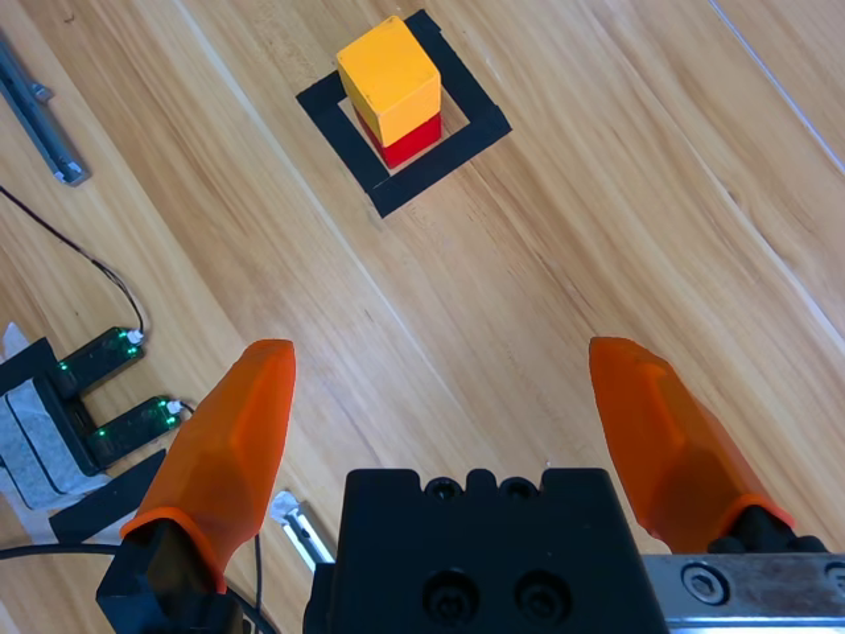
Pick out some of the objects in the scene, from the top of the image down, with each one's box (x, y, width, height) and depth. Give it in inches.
- yellow cube: [337, 16, 104, 131], 10.1 in
- silver metal tool: [0, 34, 90, 152], 13.1 in
- red cube: [355, 111, 87, 58], 12.4 in
- black electronic device: [50, 328, 94, 70], 12.8 in
- black electronic device: [86, 396, 95, 72], 12.6 in
- silver metal tool: [271, 491, 64, 81], 12.6 in

